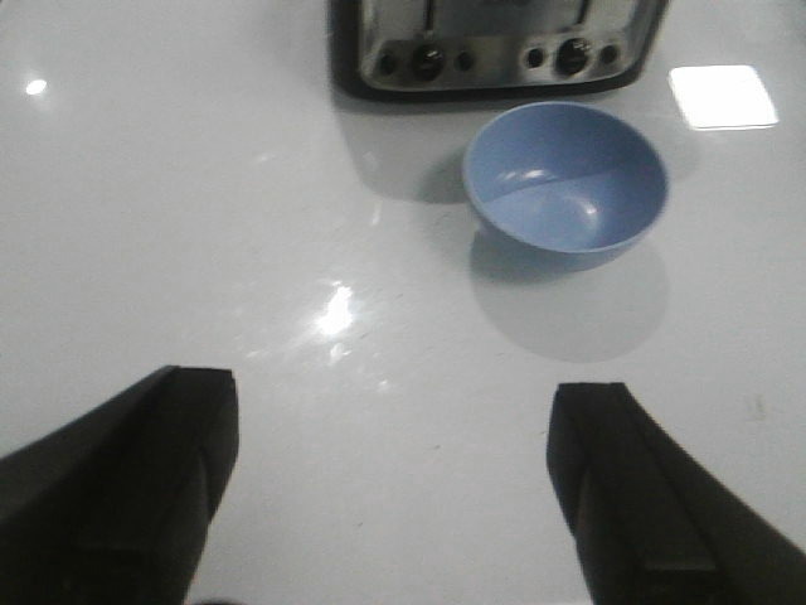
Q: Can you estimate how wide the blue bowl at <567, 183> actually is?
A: 13.0 cm
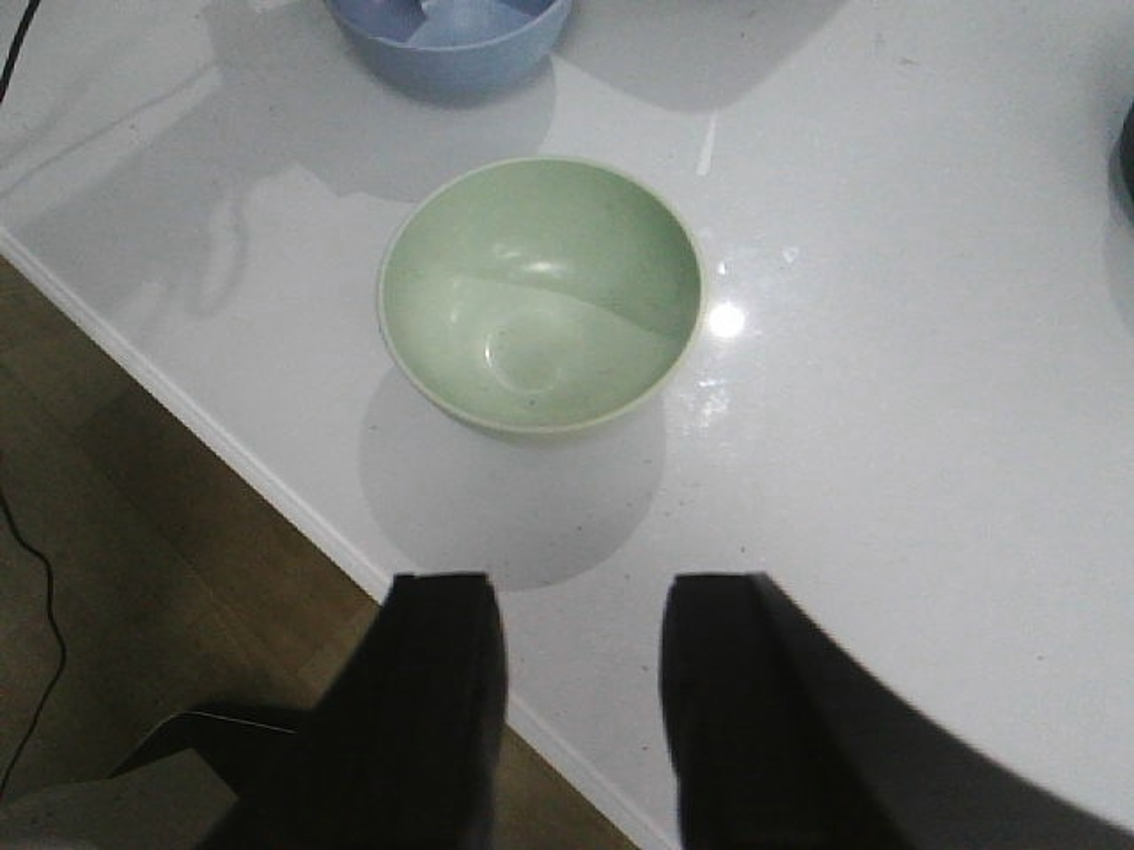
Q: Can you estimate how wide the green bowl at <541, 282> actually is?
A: 13.0 cm
